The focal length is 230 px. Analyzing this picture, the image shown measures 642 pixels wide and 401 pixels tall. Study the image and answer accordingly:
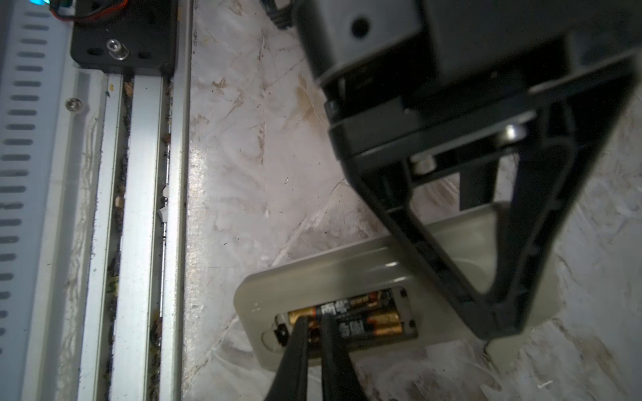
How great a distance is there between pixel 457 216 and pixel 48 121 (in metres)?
0.27

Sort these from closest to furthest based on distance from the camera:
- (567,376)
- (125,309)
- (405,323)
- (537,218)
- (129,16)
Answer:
1. (537,218)
2. (405,323)
3. (125,309)
4. (129,16)
5. (567,376)

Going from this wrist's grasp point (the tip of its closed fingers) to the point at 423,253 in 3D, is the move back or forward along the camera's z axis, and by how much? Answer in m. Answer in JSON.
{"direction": "back", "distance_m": 0.021}

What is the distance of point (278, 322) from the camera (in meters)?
0.10

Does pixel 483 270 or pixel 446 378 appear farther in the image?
pixel 446 378

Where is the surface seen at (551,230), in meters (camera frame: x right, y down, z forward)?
(0.069, 0.009, 0.066)

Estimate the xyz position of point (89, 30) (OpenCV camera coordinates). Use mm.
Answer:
(-179, -124, 179)

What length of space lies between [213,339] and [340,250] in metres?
0.13

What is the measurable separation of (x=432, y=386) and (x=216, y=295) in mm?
189

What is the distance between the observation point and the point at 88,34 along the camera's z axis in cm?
17.8

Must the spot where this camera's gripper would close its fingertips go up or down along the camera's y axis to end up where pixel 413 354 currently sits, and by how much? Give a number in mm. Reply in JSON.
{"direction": "down", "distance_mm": 73}

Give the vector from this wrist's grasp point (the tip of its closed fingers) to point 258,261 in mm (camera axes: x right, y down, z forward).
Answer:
(-45, -3, 86)

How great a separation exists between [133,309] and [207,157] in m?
0.12

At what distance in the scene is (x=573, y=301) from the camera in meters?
0.23

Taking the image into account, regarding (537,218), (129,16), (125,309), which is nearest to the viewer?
(537,218)

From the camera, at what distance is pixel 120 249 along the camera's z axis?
0.547 ft

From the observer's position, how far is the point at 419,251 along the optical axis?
0.235 feet

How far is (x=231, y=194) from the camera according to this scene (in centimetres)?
18.6

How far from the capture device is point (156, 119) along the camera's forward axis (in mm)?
186

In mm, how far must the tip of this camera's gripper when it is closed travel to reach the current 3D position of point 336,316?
10

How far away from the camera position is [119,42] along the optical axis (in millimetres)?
180

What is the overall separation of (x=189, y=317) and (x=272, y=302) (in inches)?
4.26

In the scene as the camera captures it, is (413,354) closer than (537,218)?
No

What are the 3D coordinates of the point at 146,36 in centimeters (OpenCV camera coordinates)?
(-14.0, -12.5, 18.7)

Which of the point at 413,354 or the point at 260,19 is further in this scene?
the point at 260,19

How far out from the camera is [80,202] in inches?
6.48

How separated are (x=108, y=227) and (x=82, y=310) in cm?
5.4
